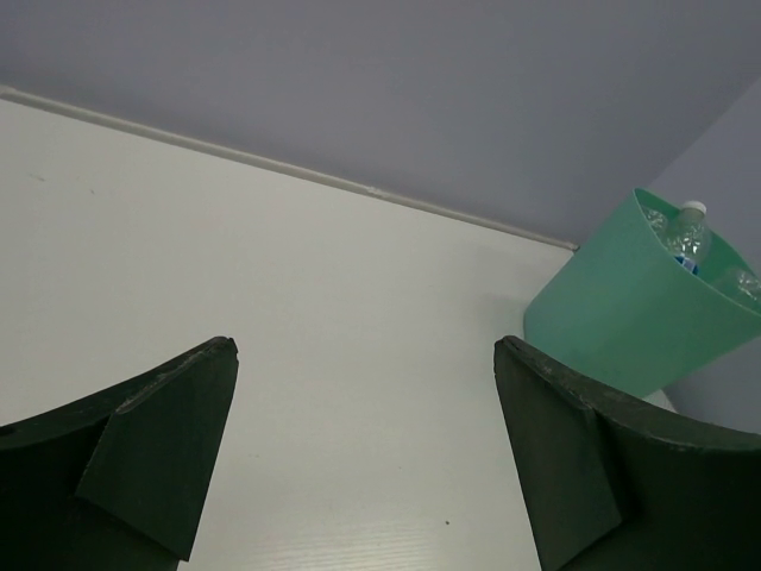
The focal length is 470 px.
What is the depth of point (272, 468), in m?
0.426
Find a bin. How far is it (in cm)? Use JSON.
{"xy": [622, 315], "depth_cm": 57.9}
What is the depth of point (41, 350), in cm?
40.0
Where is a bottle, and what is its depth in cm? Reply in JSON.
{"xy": [687, 234], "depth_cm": 62.5}
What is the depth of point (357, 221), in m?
0.742
